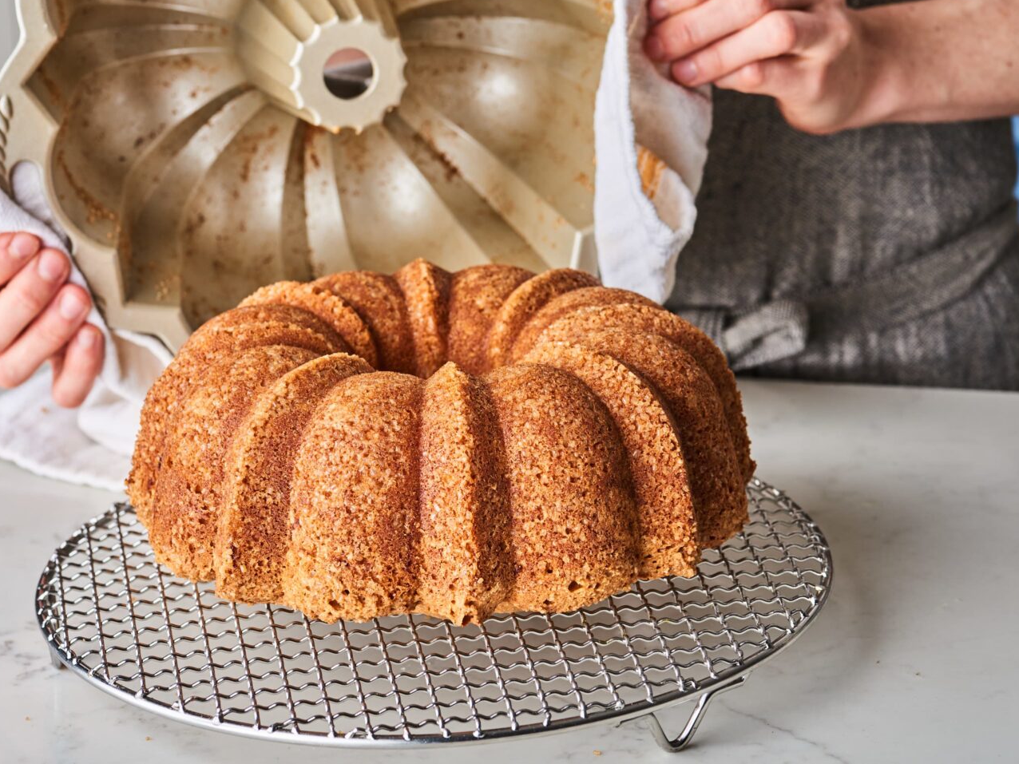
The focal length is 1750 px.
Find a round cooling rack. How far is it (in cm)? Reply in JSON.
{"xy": [430, 654], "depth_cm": 69.9}
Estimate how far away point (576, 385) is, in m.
0.70
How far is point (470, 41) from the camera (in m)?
0.93
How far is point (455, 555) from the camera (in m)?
0.67
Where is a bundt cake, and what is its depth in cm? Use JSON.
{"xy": [439, 443], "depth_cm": 67.5}
